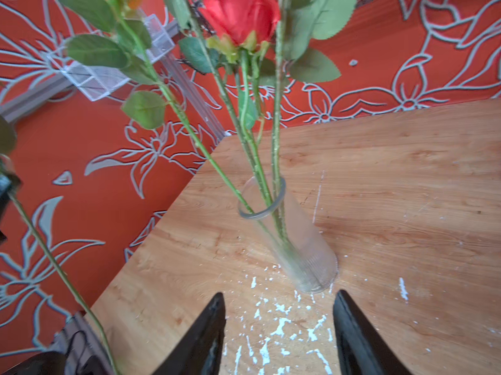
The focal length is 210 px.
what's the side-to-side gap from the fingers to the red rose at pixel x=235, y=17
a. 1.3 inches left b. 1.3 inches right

a

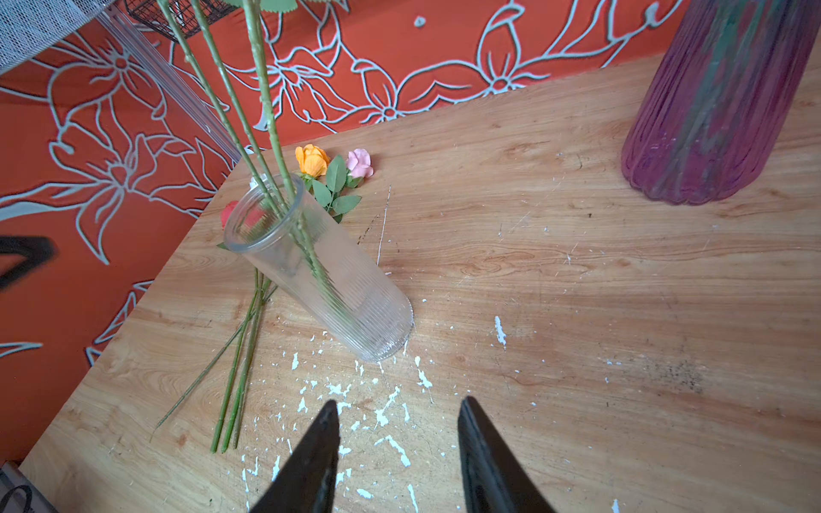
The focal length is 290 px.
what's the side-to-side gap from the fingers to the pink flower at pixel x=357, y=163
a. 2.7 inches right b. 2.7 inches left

b

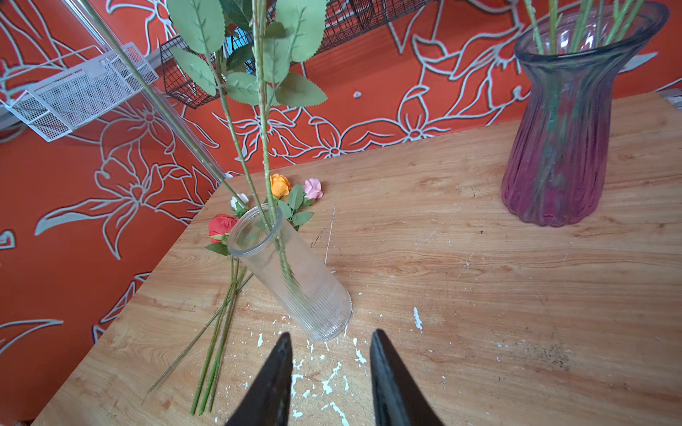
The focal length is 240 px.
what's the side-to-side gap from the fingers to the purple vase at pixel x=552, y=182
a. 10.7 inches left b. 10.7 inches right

b

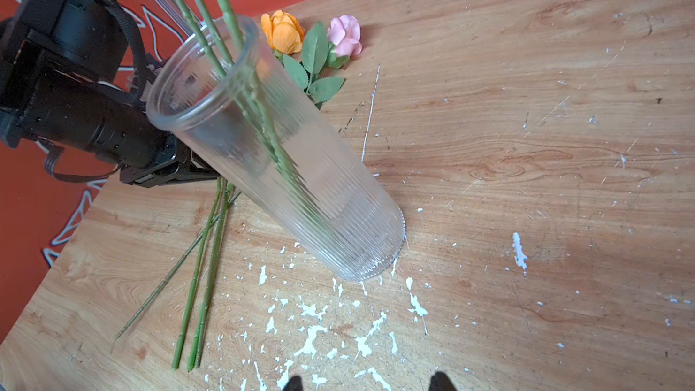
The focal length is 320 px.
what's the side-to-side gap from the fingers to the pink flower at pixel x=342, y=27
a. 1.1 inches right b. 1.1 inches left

b

